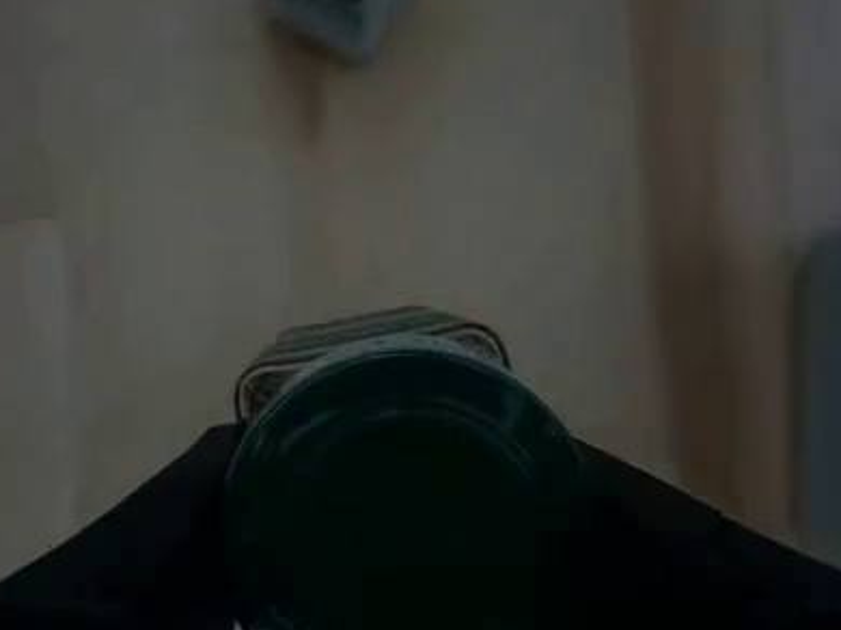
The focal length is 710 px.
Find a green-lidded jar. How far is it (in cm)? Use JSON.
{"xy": [406, 497], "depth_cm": 7.9}
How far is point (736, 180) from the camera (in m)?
0.25
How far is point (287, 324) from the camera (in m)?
0.24
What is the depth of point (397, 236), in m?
0.24
